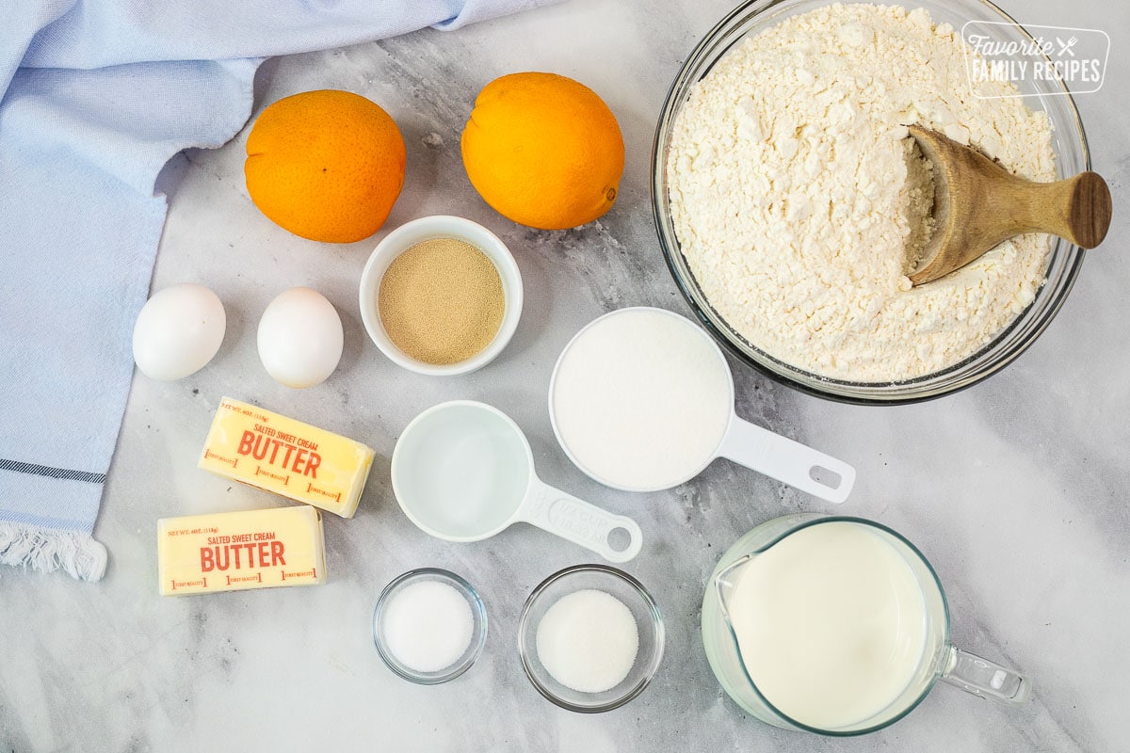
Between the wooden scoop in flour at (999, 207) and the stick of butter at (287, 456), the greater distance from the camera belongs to the stick of butter.
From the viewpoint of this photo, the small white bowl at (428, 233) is 51.5 centimetres away.
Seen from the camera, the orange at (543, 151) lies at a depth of 45.5 centimetres.
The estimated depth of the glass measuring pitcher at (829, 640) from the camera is 47.4 centimetres.
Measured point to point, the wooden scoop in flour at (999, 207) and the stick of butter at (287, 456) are 34.4 centimetres apart.
